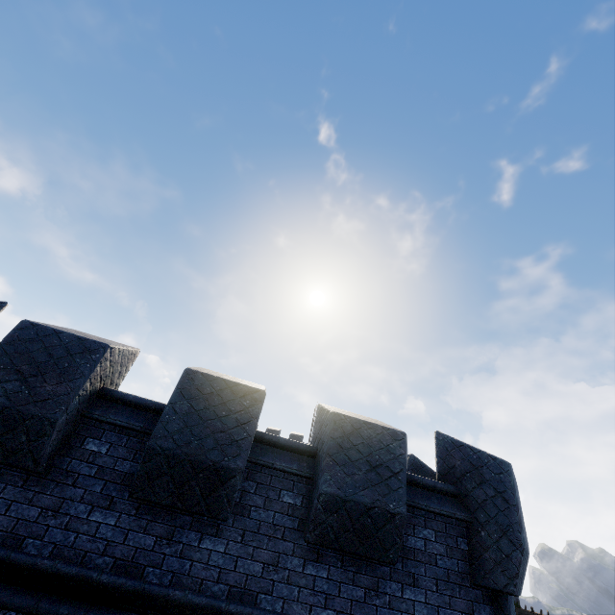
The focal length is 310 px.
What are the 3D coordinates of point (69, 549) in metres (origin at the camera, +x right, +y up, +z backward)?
(-2.97, -3.02, -3.84)

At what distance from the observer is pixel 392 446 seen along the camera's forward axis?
5043 mm

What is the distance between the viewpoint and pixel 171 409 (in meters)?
4.51

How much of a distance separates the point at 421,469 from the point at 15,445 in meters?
7.91

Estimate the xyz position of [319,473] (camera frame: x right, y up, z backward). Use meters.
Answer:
(0.18, -2.52, -4.68)

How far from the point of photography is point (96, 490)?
4.21m

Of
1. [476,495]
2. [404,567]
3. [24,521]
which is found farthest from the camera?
[476,495]

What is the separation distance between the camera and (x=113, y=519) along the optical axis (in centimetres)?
409

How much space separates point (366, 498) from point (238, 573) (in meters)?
1.98

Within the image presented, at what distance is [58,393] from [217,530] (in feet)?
9.61

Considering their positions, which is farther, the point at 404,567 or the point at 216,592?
the point at 404,567

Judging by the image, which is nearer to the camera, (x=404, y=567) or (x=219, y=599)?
(x=219, y=599)

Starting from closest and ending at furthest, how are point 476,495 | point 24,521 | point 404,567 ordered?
1. point 24,521
2. point 404,567
3. point 476,495

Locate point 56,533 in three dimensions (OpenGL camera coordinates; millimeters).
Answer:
(-3175, -2859, -3885)

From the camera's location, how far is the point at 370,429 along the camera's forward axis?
16.8ft

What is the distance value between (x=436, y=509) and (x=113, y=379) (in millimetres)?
5854

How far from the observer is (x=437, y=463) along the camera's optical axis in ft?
19.2

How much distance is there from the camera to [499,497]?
16.8 feet

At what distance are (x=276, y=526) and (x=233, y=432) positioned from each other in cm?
148

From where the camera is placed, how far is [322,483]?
14.7ft

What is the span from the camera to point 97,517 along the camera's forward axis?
4.06 metres

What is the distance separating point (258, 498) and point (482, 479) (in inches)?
152

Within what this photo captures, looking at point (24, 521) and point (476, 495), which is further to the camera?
point (476, 495)
